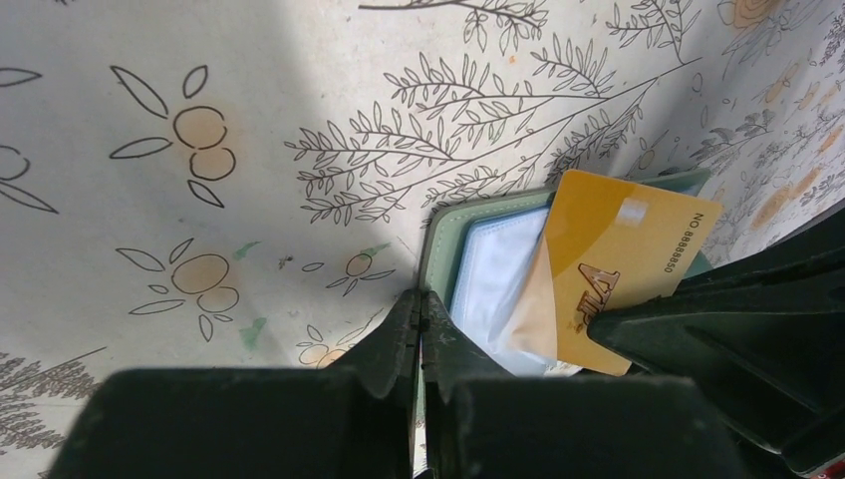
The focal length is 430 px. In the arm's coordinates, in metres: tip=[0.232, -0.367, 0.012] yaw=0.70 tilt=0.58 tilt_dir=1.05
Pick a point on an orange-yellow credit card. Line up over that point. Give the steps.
Orange-yellow credit card: pixel (626, 232)
Spot straight below the gripper: (415, 294)
Gap right in the picture: about 0.072 m
Gap up in the picture: about 0.016 m
Picture right, in the arm's axes = (cos(yaw), sin(yaw)) = (cos(0.70), sin(0.70)) = (0.765, 0.644)
Picture up, in the arm's axes = (-sin(yaw), cos(yaw)) = (-0.644, 0.765)
Move = gap right * picture right + gap up * picture up = 0.072 * (0.765, 0.644) + 0.016 * (-0.644, 0.765) = (0.045, 0.059) m
New position = tip + move = (0.232, -0.367) + (0.045, 0.059) = (0.277, -0.308) m
Length of the move = sqrt(0.045^2 + 0.059^2) = 0.074 m
Lined up to begin with (within 0.02 m)? 0.074 >= 0.02, so no
